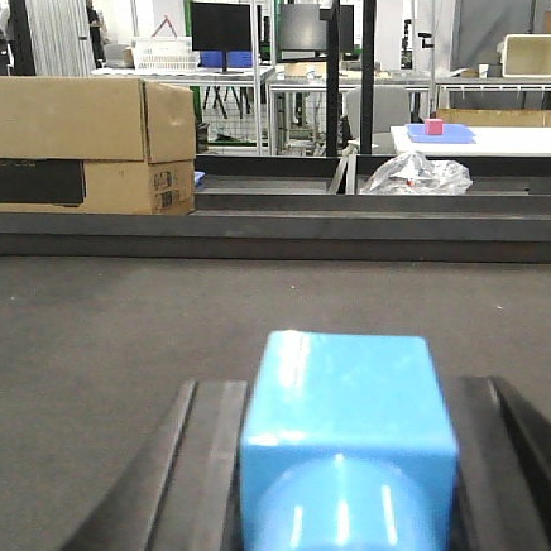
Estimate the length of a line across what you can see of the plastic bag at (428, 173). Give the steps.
Actual size ≈ 24.7 cm
Edge pixels: (374, 173), (468, 173)
Size in pixels = 468 - 374 = 94 px
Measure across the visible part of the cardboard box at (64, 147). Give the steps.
Actual size ≈ 21.7 cm
Edge pixels: (64, 212), (66, 79)
Size in pixels = sqrt((66 - 64)^2 + (212 - 79)^2) = 133 px
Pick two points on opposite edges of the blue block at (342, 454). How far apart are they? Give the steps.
Actual size ≈ 2.9 cm
Edge pixels: (240, 454), (456, 454)
Size in pixels = 456 - 240 = 216 px
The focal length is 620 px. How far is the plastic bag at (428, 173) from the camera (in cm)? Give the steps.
Distance = focal length * actual size / size in pixels = 620 * 24.7 / 94 = 162.9 cm
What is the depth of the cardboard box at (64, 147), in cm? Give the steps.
Distance = focal length * actual size / size in pixels = 620 * 21.7 / 133 = 101.2 cm
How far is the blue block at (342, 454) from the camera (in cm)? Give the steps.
Distance = focal length * actual size / size in pixels = 620 * 2.9 / 216 = 8.3 cm
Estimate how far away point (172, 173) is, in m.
1.123
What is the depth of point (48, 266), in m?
1.015
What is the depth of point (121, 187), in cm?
103.8
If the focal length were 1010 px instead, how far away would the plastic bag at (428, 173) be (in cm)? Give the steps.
Distance = focal length * actual size / size in pixels = 1010 * 24.7 / 94 = 265.4 cm
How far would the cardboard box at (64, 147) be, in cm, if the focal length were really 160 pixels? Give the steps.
Distance = focal length * actual size / size in pixels = 160 * 21.7 / 133 = 26.1 cm
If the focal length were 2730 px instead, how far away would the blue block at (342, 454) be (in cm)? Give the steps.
Distance = focal length * actual size / size in pixels = 2730 * 2.9 / 216 = 36.7 cm
